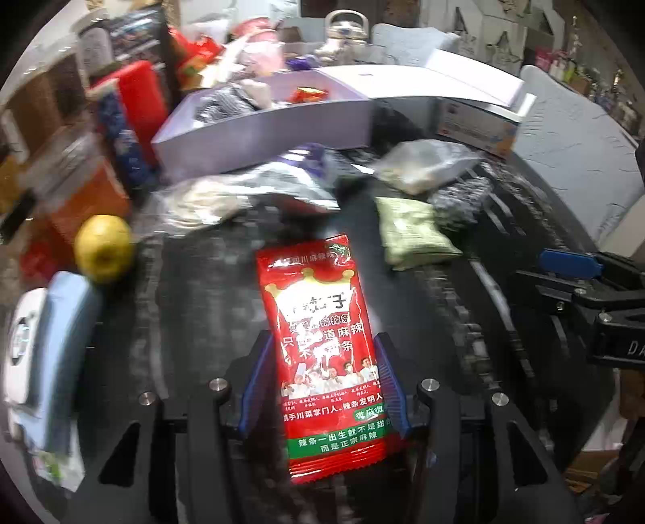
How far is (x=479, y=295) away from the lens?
144 mm

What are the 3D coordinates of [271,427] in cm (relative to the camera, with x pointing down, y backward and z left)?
(7.8, -10.6, 2.5)

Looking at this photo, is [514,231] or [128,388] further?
[514,231]

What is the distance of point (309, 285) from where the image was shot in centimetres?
14.5

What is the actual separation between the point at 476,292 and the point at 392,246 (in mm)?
69

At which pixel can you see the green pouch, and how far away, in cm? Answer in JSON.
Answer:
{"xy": [415, 232], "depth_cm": 14.7}

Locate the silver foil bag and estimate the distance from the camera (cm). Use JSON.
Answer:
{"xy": [282, 190], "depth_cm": 12.2}

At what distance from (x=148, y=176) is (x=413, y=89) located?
0.335 meters

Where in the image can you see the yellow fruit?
[104,248]

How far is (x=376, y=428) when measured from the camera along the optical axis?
0.100 metres

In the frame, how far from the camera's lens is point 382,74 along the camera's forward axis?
0.264m

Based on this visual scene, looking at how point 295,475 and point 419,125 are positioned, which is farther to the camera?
point 419,125

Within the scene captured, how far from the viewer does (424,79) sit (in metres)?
0.254

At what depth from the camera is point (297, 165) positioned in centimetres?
13.5

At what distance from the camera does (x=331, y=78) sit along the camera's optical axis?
0.888 ft

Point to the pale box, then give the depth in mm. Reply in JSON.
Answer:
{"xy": [258, 133], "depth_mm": 207}

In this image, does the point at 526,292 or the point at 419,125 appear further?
the point at 419,125

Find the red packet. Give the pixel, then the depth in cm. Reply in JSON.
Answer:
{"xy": [319, 343], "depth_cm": 12.6}

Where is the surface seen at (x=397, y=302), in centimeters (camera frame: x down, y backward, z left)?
(1.8, -14.4, -4.6)

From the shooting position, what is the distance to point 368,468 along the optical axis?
9.2 cm

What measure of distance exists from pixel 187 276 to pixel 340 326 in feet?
0.368

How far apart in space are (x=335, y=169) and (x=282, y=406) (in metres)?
0.162
